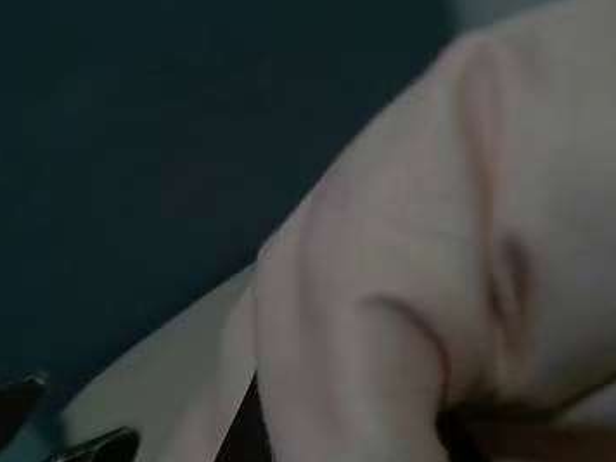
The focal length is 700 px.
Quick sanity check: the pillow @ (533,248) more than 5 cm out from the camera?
yep

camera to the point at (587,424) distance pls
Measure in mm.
84 mm

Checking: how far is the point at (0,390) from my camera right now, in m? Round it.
0.24 m

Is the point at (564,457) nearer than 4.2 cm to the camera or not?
nope

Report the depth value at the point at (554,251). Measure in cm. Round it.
7 cm

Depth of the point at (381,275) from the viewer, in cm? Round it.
7 cm

